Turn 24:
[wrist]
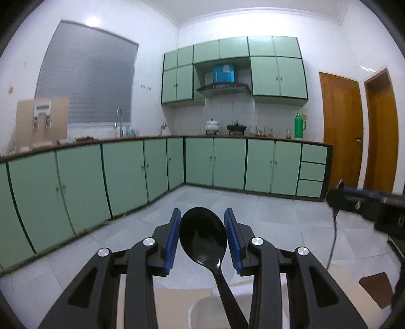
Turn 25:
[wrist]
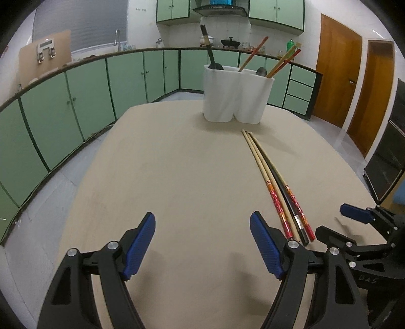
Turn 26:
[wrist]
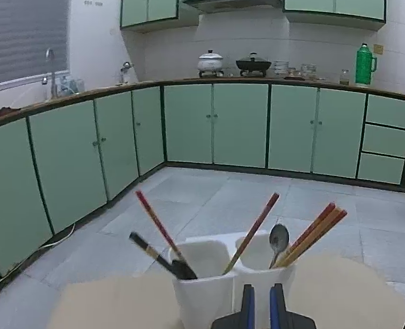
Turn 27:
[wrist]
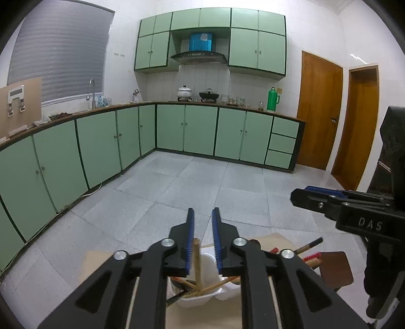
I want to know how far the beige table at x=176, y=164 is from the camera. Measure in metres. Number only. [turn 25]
0.23

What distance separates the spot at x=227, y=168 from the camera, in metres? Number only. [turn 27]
2.03

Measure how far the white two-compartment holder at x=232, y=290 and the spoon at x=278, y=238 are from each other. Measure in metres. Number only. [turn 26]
0.10

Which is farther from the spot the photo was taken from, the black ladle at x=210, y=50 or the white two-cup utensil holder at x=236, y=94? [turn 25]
white two-cup utensil holder

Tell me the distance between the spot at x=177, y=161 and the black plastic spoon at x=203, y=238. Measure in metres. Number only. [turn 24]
2.16

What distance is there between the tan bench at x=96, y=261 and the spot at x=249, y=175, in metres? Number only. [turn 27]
1.83

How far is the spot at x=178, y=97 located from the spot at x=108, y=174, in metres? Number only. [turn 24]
1.72

